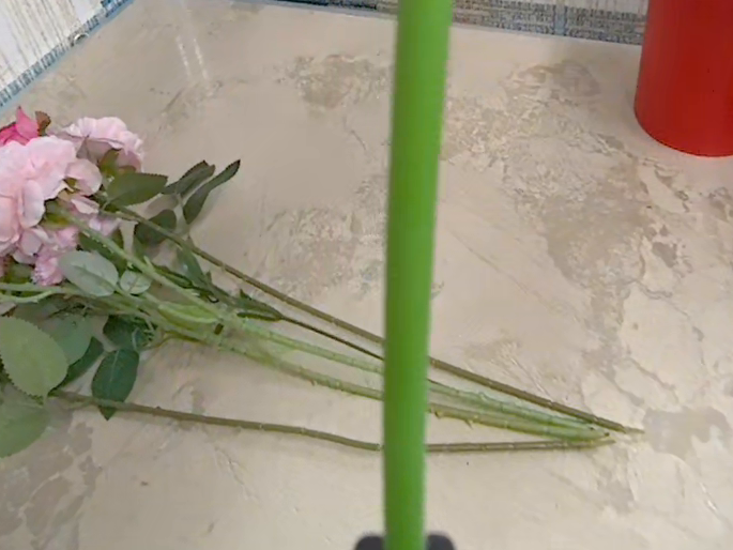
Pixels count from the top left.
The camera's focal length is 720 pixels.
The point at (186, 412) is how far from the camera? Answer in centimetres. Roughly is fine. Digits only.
46
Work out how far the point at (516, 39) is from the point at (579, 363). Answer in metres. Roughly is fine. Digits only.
0.35
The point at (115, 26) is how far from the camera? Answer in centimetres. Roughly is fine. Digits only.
81
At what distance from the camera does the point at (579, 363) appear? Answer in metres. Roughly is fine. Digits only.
0.44
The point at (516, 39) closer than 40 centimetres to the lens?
no
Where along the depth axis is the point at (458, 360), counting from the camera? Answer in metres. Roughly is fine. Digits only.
0.46
